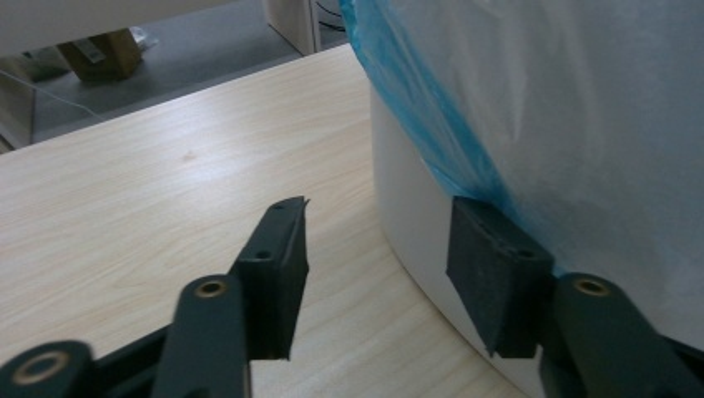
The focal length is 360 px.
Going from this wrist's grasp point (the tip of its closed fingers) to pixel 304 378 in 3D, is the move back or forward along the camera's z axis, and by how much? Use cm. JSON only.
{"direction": "forward", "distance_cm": 4.0}

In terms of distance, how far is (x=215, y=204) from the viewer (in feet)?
0.724

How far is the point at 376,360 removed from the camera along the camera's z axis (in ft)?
0.512

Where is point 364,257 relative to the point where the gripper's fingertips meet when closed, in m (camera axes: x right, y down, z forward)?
(-0.003, 0.025, 0.079)

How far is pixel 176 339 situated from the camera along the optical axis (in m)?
0.056

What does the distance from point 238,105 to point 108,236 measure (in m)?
0.139

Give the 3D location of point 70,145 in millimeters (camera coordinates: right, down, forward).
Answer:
(-209, -40, 266)

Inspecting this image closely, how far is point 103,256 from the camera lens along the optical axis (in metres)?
0.198

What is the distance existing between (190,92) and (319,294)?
1483 mm

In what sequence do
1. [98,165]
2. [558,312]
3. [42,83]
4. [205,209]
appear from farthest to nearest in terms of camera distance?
1. [42,83]
2. [98,165]
3. [205,209]
4. [558,312]

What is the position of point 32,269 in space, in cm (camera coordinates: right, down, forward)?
(-17.3, 3.9, 19.4)

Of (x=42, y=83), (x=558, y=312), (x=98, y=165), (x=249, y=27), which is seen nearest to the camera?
(x=558, y=312)

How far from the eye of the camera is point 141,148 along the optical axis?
260mm

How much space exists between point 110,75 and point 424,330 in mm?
1814

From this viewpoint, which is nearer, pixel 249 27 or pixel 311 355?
pixel 311 355

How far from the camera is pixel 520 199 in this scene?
86 millimetres

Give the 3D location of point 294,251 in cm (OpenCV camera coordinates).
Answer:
(-1.3, 1.3, 8.6)

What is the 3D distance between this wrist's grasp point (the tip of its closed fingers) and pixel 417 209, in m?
0.040

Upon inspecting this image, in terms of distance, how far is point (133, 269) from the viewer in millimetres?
192

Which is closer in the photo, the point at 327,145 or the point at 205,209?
the point at 205,209

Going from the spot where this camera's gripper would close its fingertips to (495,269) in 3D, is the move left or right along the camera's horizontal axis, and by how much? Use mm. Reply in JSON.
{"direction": "right", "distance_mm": 21}

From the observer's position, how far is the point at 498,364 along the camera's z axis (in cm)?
14.8

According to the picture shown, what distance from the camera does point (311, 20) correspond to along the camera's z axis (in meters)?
1.415

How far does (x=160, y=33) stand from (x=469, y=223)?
2.150m

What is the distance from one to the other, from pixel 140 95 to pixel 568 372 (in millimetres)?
1682

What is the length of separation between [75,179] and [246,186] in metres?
0.119
